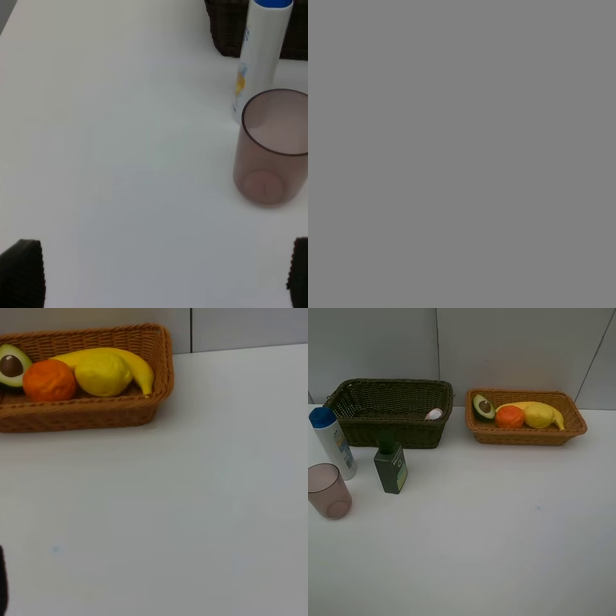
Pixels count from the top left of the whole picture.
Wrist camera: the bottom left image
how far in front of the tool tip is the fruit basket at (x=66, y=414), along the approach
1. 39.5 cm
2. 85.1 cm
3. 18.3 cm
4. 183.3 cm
1
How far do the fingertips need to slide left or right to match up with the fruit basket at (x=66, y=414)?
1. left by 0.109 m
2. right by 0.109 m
1
